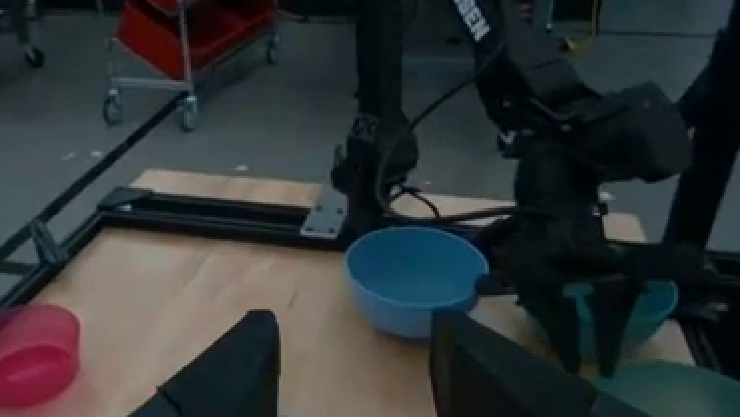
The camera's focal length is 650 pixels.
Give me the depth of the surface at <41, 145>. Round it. 3.0m
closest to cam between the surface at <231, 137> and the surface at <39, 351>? the surface at <39, 351>
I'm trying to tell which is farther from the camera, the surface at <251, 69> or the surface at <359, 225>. the surface at <251, 69>
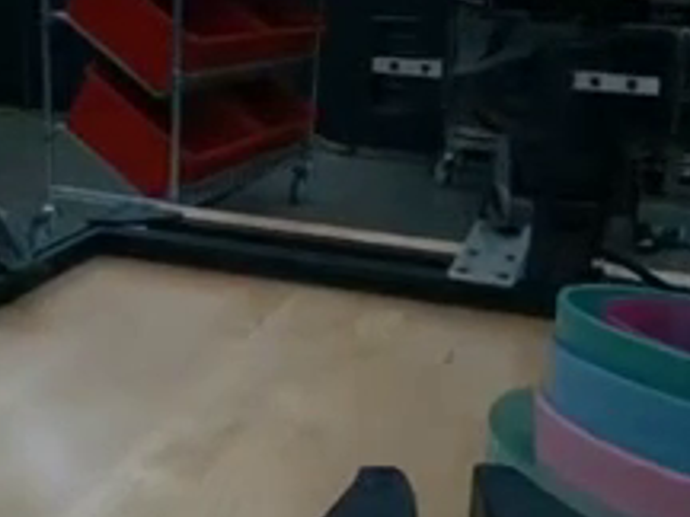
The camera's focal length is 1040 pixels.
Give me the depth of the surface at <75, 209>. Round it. 3.4m
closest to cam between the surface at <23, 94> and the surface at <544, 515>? the surface at <544, 515>
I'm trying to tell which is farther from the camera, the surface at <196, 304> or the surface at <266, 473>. the surface at <196, 304>
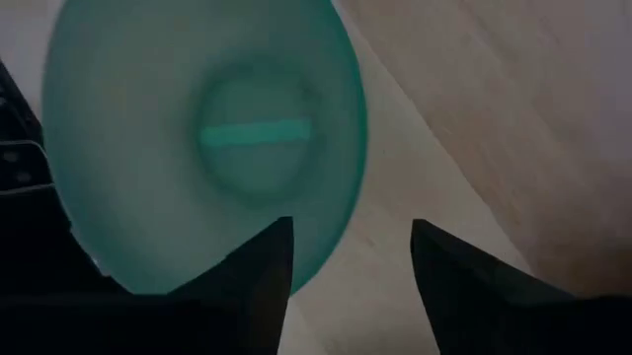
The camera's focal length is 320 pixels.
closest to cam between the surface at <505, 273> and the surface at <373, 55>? the surface at <505, 273>
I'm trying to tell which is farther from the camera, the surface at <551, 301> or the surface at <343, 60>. the surface at <343, 60>
